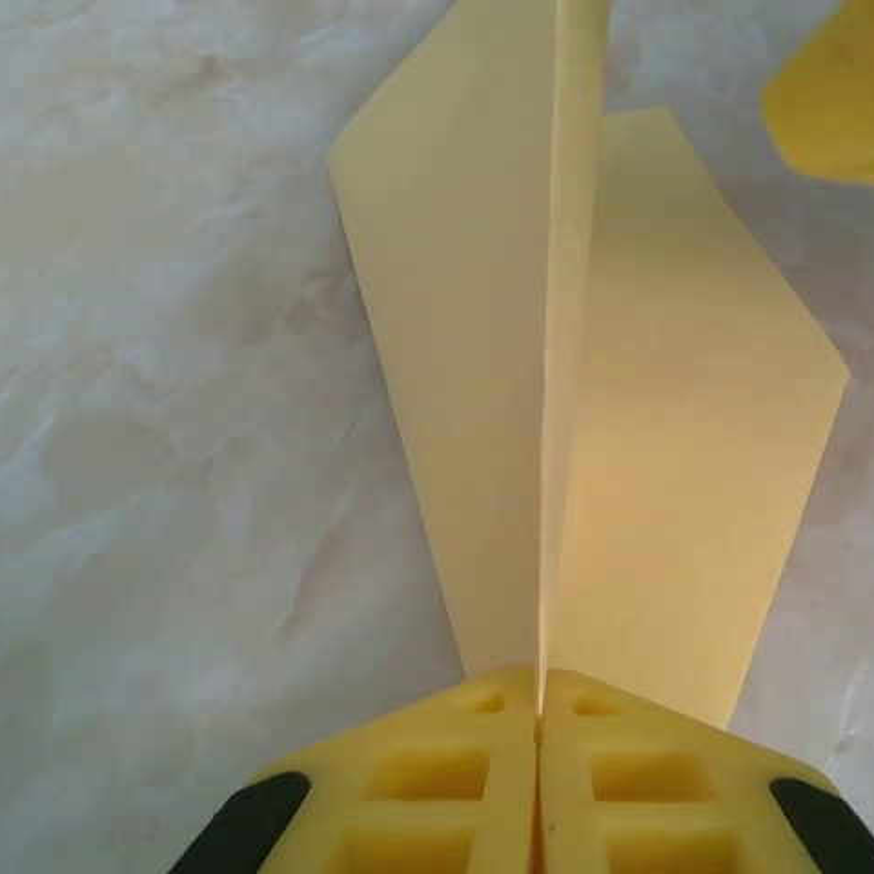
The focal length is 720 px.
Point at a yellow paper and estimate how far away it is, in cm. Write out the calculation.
Position in the image: (712, 377)
Edges: (582, 406), (828, 431)
Apparent size = √((828 - 582)² + (431 - 406)²) = 247 px
Physical size ≈ 5.3 cm
Distance = focal length × physical size / apparent size = 720 × 5.3 / 247 = 15.4 cm
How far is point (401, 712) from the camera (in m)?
0.076
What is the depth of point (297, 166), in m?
0.180
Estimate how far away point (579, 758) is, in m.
0.067
